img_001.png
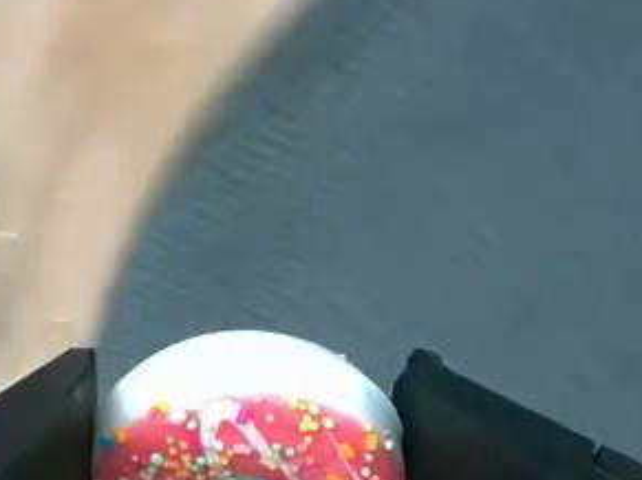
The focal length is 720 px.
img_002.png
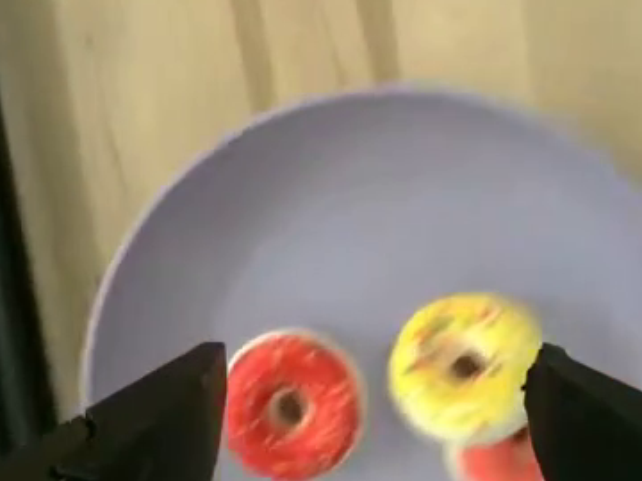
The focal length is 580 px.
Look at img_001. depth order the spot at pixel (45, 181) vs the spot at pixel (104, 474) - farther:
the spot at pixel (45, 181)
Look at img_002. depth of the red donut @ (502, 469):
17.2 centimeters
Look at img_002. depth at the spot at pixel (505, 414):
15.9 centimeters
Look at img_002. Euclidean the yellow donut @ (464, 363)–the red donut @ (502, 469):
3.6 centimeters
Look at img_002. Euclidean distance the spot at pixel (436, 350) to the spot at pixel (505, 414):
2.8 centimeters
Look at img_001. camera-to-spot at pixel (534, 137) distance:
17.2 centimeters
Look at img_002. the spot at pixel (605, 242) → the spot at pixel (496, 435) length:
7.1 centimeters
